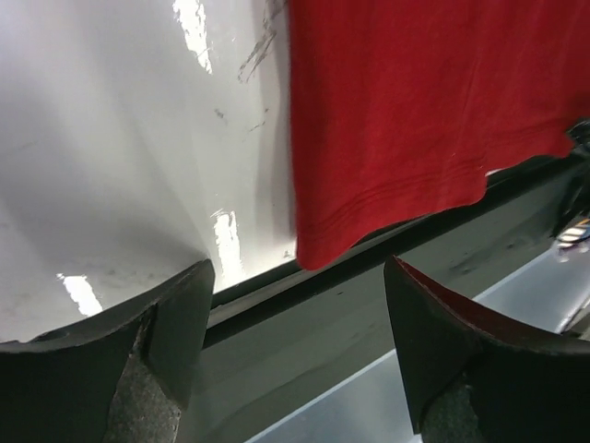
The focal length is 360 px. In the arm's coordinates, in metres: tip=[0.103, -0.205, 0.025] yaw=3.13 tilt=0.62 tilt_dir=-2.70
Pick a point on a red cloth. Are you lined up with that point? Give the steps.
Red cloth: pixel (422, 96)
Where the gripper would land if lowered vertically: (272, 241)
Error right in the image: about 0.071 m
Error up in the image: about 0.056 m
Image right, in the arm's axes = (cos(yaw), sin(yaw)) = (cos(3.13), sin(3.13)) = (-1.000, 0.012)
Image up, in the arm's axes = (-sin(yaw), cos(yaw)) = (-0.012, -1.000)
Move = error right * image right + error up * image up = 0.071 * (-1.000, 0.012) + 0.056 * (-0.012, -1.000) = (-0.072, -0.055) m
New position = tip + move = (0.103, -0.205) + (-0.072, -0.055) = (0.031, -0.260) m
Length of the move = sqrt((-0.072)^2 + (-0.055)^2) = 0.091 m
Lined up (within 0.02 m)? 0.091 >= 0.02, so no
